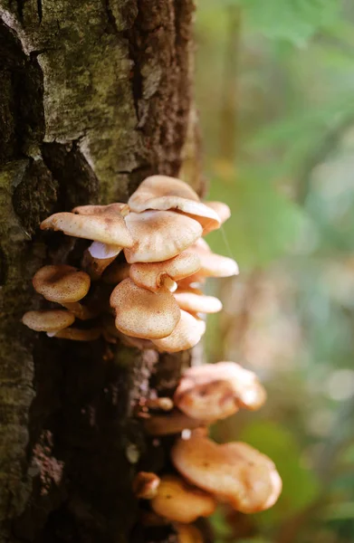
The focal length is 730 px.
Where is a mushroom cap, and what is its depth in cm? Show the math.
Position in the image: (228, 471)
Edge pixels: (173, 446), (278, 494)
Apparent size = sqrt((278 - 173)^2 + (494 - 446)^2) = 115 px
Actual size ≈ 6.5 cm
Distance = focal length * actual size / apparent size = 730 * 6.5 / 115 = 41.3 cm
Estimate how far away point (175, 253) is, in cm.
32.8
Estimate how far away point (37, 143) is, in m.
0.354
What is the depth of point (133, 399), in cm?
41.7
